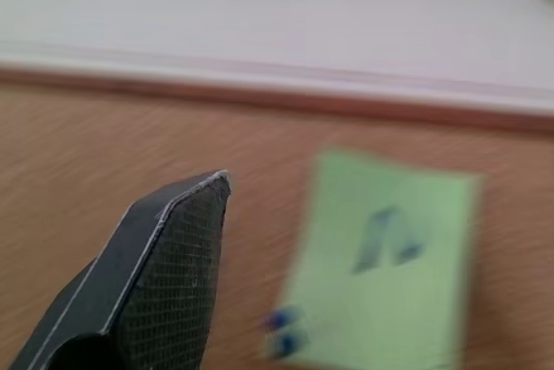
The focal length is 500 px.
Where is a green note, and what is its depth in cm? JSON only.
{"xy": [377, 282], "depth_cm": 15.6}
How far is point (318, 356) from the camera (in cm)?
13.7
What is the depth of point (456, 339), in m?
0.14
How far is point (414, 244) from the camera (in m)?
0.17
